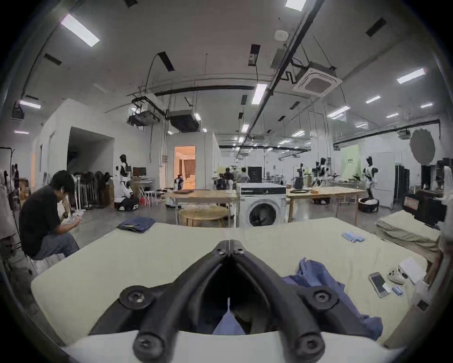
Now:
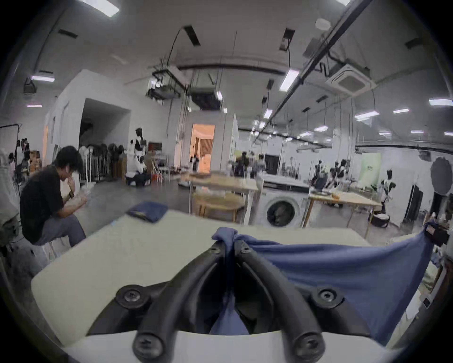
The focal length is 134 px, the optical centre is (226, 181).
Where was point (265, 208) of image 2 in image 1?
[246, 213]
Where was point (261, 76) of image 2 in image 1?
[235, 93]
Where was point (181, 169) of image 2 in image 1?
[167, 190]
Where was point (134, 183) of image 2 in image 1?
[122, 208]
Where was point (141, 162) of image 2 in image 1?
[127, 187]
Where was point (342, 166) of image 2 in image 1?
[322, 165]
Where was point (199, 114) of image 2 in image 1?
[179, 136]
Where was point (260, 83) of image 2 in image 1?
[235, 100]
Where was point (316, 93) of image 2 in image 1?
[288, 101]
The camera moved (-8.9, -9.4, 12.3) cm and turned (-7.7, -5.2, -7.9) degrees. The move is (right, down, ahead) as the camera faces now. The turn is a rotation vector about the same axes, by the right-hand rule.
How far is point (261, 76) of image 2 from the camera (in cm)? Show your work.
In image 1: (235, 93)
Lens distortion: too large to triangulate
Estimated depth ≈ 524.3 cm
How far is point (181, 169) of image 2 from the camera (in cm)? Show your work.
In image 1: (167, 190)
Lens distortion: small
Corrected for the turn = (167, 190) rotated by (7.7, 5.2, 7.9) degrees = (181, 165)
Parallax in y = 165 - 169 = -4 px, too small to triangulate
Estimated depth ≈ 371.8 cm
